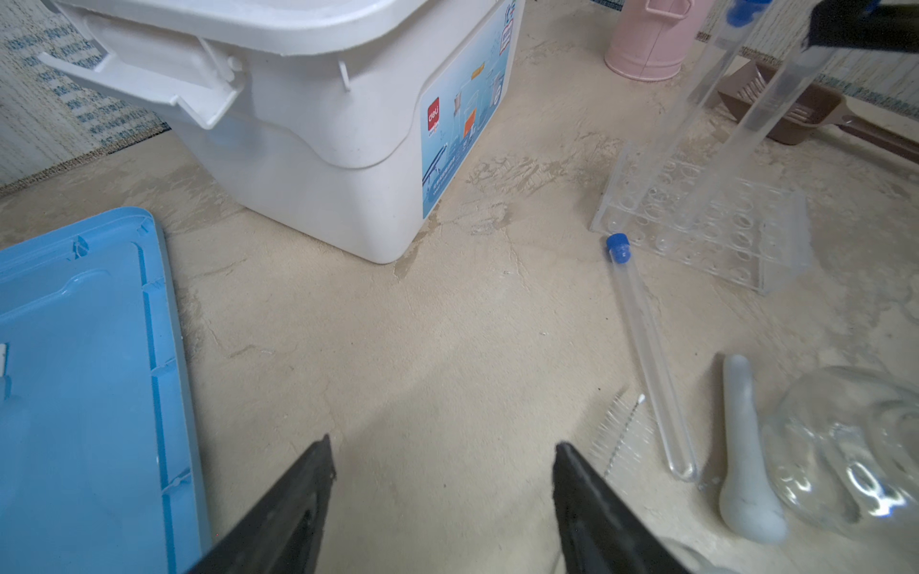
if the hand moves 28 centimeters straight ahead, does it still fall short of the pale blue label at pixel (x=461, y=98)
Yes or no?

No

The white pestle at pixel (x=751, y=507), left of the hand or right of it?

Right

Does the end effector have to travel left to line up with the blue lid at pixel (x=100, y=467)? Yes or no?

Yes

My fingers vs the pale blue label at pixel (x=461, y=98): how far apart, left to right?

Right: 1.8 centimeters

